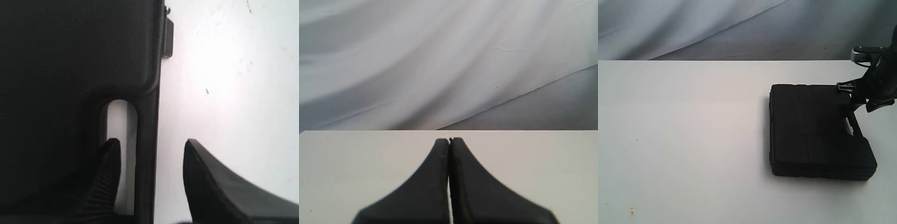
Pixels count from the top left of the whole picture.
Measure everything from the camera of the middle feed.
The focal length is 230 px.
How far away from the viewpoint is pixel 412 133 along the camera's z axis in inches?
27.63

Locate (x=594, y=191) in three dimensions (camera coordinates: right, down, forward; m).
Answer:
(0.274, 0.150, 0.452)

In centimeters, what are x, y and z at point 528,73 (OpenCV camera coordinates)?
(31.8, -15.5, 93.1)

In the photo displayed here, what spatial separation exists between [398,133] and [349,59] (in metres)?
0.386

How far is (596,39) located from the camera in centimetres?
90.2

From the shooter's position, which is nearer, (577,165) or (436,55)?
(577,165)

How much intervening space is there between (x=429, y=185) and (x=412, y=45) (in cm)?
84.4

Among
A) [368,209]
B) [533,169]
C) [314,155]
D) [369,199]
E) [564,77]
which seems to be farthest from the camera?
[564,77]

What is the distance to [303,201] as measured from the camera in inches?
17.31

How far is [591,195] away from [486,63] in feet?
1.914

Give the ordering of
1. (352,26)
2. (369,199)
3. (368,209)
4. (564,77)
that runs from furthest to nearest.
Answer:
(564,77), (352,26), (369,199), (368,209)

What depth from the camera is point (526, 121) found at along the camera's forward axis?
1007 mm

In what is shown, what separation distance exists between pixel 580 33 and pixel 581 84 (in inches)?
8.06

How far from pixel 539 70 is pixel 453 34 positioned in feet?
1.211

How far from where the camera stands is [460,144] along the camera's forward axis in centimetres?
10.9

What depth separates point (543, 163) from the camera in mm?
545

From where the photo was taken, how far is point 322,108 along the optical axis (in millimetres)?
932

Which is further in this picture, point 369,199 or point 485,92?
point 485,92

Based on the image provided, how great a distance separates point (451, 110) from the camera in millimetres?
963

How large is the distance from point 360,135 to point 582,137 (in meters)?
0.630

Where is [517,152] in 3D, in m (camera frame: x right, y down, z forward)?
(0.172, 0.101, 0.590)

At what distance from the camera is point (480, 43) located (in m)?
0.874

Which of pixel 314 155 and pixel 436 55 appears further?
pixel 436 55
